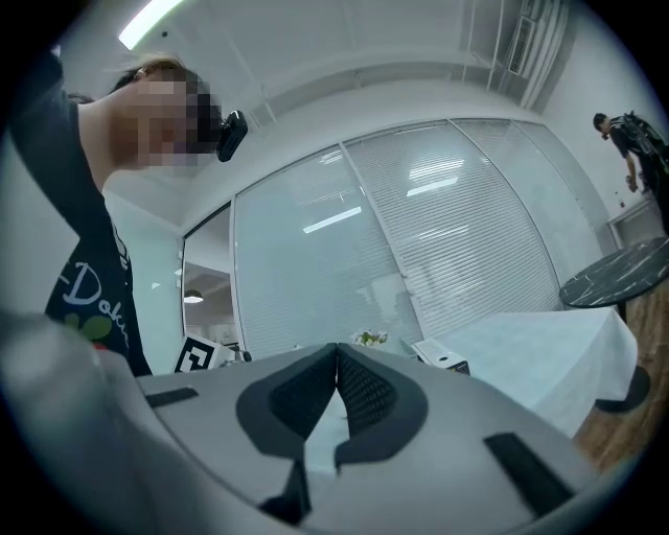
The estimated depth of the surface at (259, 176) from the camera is 126.2 centimetres.
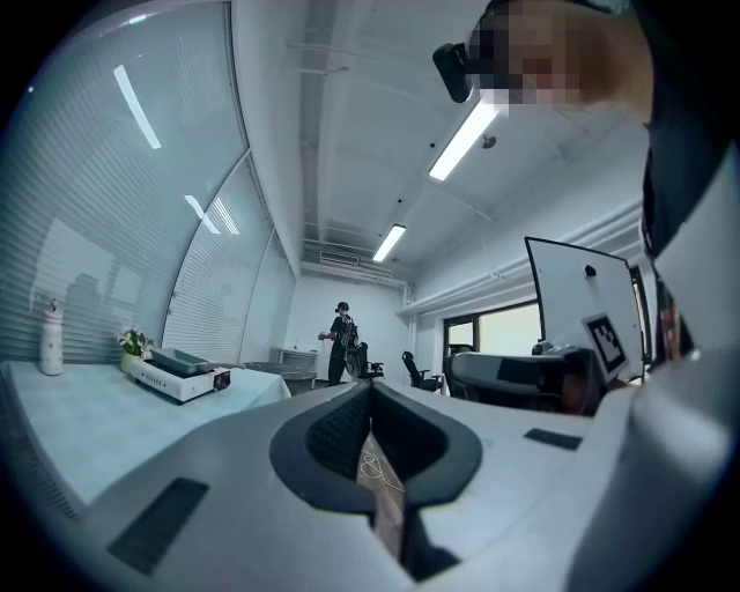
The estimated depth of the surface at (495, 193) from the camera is 214.5 centimetres.
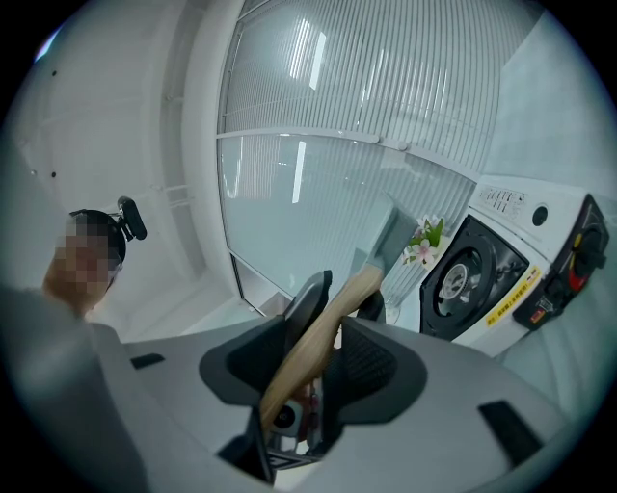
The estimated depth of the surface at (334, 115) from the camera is 47.1 centimetres.
